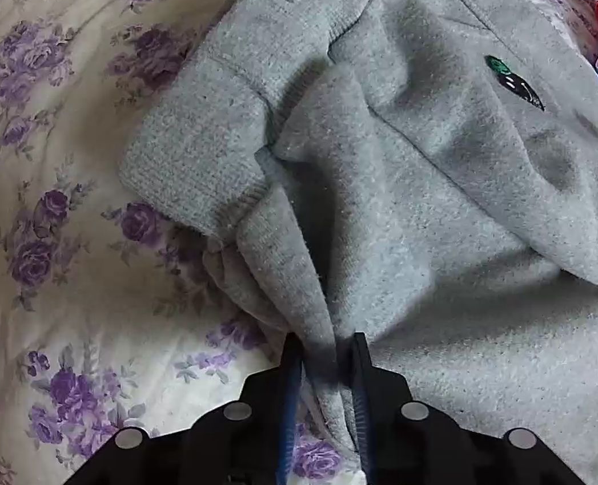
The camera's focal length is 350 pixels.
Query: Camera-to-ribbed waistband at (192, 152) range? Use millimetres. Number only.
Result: 103
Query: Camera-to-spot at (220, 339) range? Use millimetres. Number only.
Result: 124
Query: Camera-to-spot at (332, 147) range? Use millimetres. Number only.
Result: 104
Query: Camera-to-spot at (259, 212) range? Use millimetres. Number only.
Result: 99
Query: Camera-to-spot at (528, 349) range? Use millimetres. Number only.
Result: 137
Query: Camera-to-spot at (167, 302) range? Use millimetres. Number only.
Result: 121
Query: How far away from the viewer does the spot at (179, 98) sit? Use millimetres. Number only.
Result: 100
